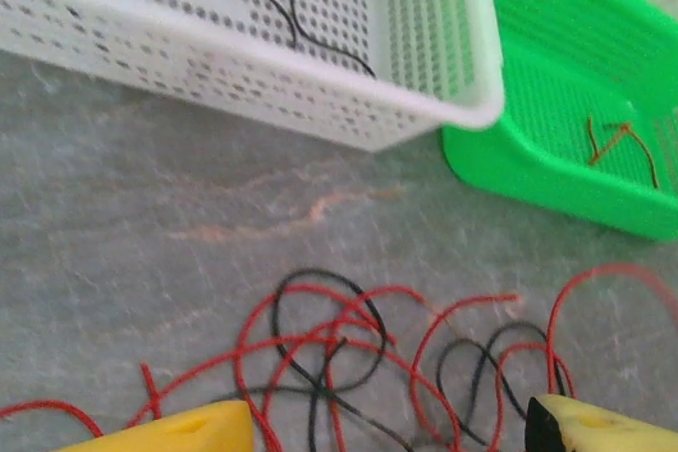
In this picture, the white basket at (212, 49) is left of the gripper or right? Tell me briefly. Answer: Left, I think.
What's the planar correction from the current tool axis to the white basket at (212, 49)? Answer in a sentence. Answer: Move the gripper 8.4 cm to the left and 4.9 cm up.
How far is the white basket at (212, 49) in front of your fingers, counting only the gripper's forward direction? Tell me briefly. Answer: The white basket at (212, 49): 18.2 cm.
